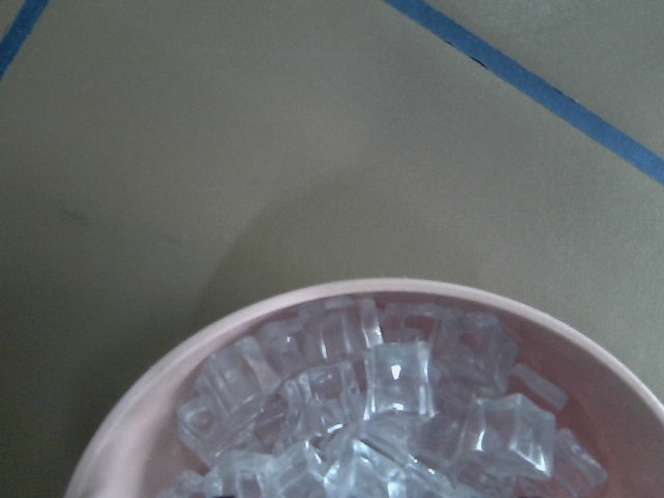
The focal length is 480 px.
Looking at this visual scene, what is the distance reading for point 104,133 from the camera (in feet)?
0.757

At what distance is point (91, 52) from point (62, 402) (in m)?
0.171

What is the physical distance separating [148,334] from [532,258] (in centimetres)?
19.0

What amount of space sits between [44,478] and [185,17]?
23.7 cm

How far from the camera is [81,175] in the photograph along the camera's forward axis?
232 mm

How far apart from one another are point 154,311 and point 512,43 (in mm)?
215

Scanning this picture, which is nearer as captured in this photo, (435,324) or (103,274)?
(435,324)

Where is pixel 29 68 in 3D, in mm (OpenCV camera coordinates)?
(-146, -86, 230)

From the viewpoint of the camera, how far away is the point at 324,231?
0.761 feet

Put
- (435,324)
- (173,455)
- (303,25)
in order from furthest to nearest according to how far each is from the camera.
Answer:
(303,25), (173,455), (435,324)

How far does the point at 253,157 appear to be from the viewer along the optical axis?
231 mm

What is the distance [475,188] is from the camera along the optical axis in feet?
0.754

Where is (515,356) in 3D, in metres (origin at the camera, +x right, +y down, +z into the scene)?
(0.065, 0.039, 0.171)

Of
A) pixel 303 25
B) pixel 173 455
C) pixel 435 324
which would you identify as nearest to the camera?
pixel 435 324

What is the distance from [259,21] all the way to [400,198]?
0.353 feet

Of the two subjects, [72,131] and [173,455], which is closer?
[173,455]

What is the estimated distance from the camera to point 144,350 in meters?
0.235

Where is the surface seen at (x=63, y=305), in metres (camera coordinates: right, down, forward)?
(-0.132, 0.028, 0.235)

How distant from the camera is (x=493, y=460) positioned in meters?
0.173

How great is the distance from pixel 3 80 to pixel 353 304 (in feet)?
0.666

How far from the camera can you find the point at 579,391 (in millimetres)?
168

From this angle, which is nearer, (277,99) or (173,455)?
(173,455)

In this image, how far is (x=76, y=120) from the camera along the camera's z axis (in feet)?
0.756
